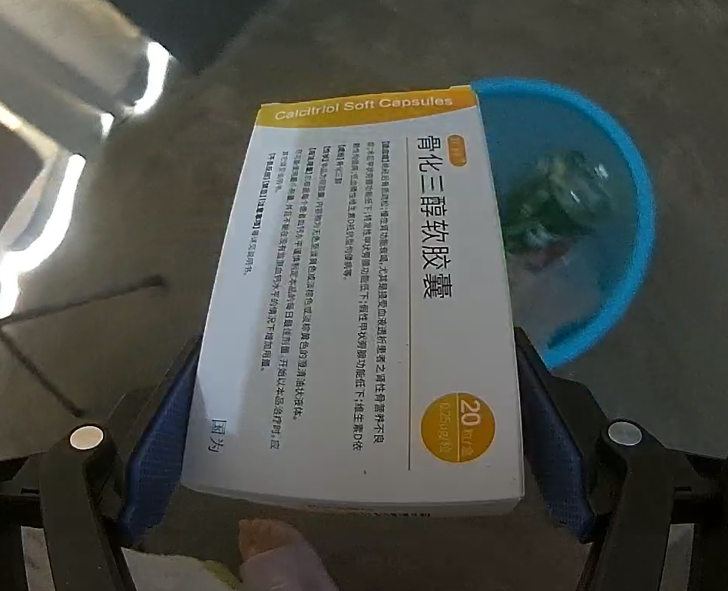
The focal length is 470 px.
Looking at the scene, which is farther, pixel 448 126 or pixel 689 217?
pixel 689 217

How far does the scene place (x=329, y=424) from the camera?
97mm

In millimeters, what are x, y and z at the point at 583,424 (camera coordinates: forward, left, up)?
(82, -41, -26)

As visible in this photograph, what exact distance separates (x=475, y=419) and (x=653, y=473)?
3.7cm

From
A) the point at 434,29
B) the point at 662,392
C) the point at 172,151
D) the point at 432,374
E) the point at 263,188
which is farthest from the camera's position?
the point at 172,151

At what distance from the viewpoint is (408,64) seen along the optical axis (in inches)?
30.05

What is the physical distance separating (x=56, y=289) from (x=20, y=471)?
4.043ft

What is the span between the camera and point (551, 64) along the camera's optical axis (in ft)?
2.074

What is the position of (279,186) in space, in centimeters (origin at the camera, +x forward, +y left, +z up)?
(12.8, 2.4, 3.0)

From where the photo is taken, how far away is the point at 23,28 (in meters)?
0.841

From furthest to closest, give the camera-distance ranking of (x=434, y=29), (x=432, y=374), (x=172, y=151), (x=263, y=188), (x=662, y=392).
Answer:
(x=172, y=151) → (x=434, y=29) → (x=662, y=392) → (x=263, y=188) → (x=432, y=374)

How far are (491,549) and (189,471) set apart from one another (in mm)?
498

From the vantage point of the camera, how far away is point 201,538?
649 mm

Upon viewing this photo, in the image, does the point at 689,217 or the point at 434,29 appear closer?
the point at 689,217

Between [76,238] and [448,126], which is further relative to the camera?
[76,238]

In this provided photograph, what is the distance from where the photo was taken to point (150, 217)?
94.6cm

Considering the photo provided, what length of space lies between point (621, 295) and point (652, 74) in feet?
1.564

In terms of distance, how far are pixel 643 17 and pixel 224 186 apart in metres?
0.818

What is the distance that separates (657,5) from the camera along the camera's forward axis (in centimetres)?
57.0

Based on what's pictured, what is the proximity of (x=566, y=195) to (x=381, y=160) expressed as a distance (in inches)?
11.64

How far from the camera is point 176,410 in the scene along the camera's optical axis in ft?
0.307

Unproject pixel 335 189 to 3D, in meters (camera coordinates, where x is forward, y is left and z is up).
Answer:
(0.125, 0.008, 0.028)

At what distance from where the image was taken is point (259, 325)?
10.9cm
